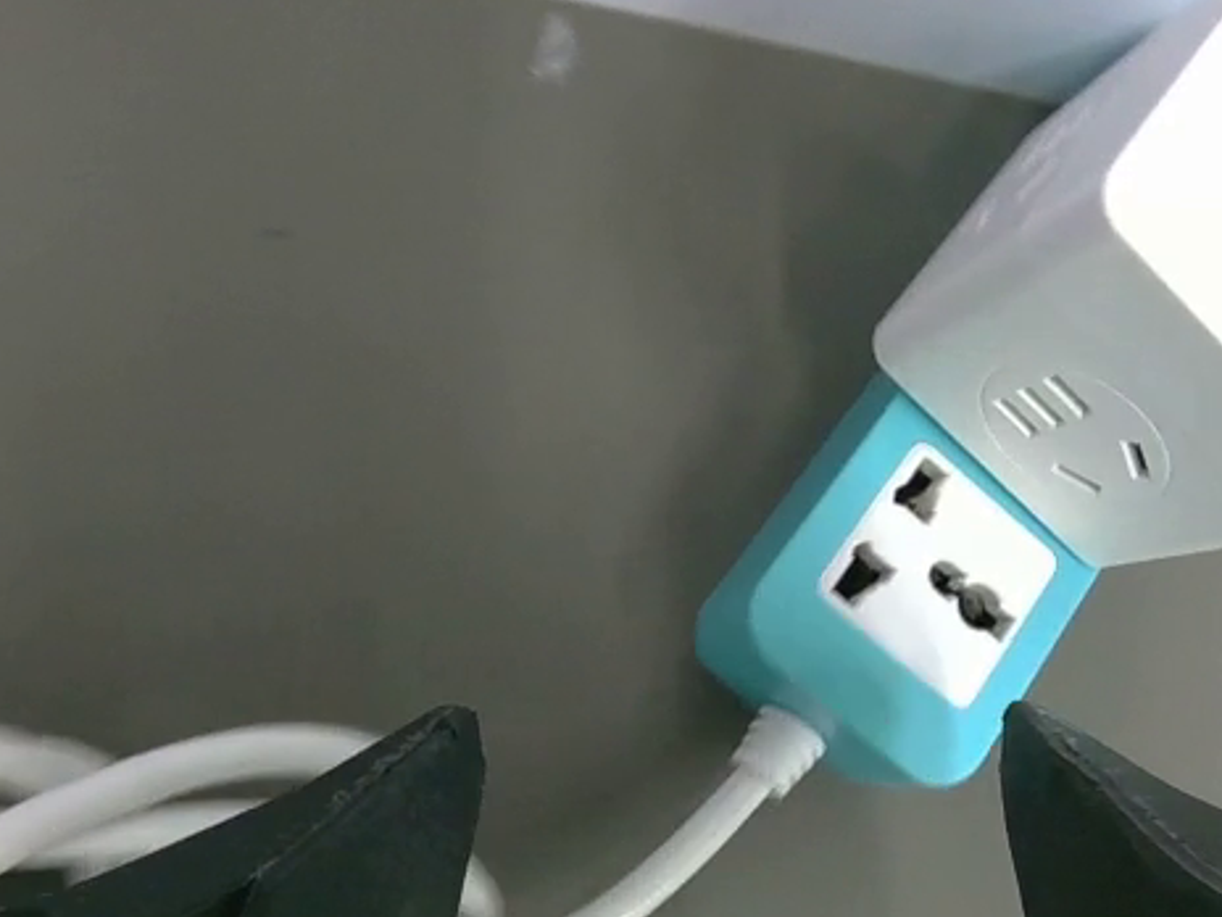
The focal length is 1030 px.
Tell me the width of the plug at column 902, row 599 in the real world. 5.3 cm
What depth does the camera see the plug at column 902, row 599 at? 17.5 cm
